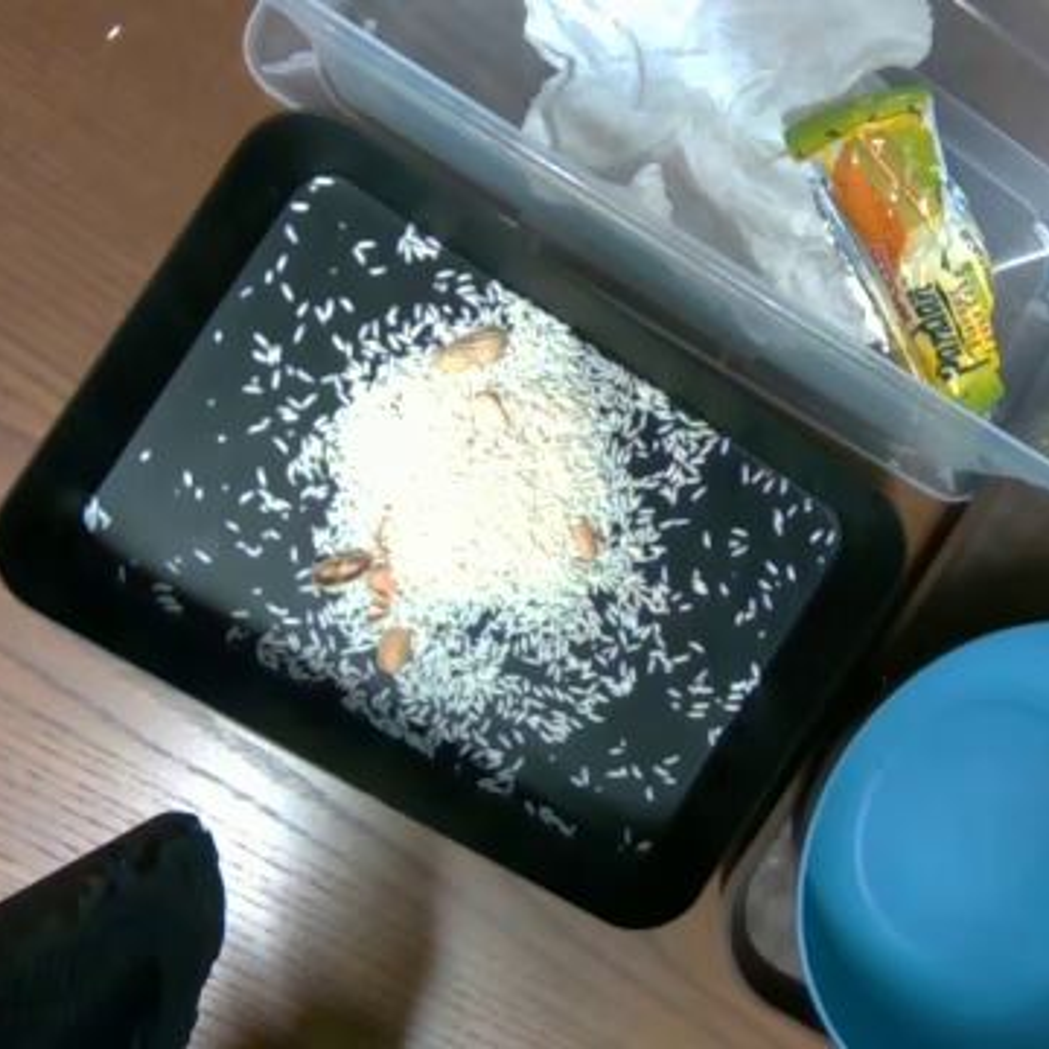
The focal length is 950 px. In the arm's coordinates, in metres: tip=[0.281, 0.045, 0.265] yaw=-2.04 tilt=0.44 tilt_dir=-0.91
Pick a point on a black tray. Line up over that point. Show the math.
Black tray: pixel (65, 569)
Going straight down, the gripper lands at: (501, 573)
Error right in the image ≈ -0.153 m
Error up in the image ≈ 0.002 m
Image right, in the arm's axes = (cos(yaw), sin(yaw)) = (cos(-2.04), sin(-2.04)) = (-0.452, -0.892)
Image up, in the arm's axes = (-sin(yaw), cos(yaw)) = (0.892, -0.452)
Move = error right × image right + error up × image up = -0.153 × (-0.452, -0.892) + 0.002 × (0.892, -0.452) = (0.071, 0.136) m
Target = tip + move = (0.281, 0.045) + (0.071, 0.136) = (0.352, 0.181) m
Distance to move = √(0.071² + 0.136²) = 0.153 m
Lined up before the move (within 0.02 m)? 0.153 ≥ 0.02, so no
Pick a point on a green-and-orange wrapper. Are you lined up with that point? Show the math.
Green-and-orange wrapper: pixel (893, 205)
Going straight down, the gripper lands at: (501, 573)
Error right in the image ≈ 0.136 m
Error up in the image ≈ 0.136 m
Image right, in the arm's axes = (cos(yaw), sin(yaw)) = (cos(-2.04), sin(-2.04)) = (-0.452, -0.892)
Image up, in the arm's axes = (-sin(yaw), cos(yaw)) = (0.892, -0.452)
Move = error right × image right + error up × image up = 0.136 × (-0.452, -0.892) + 0.136 × (0.892, -0.452) = (0.060, -0.183) m
Target = tip + move = (0.281, 0.045) + (0.060, -0.183) = (0.341, -0.138) m
Distance to move = √(0.060² + (-0.183)²) = 0.193 m
Lined up (within 0.02 m)? 0.193 ≥ 0.02, so no
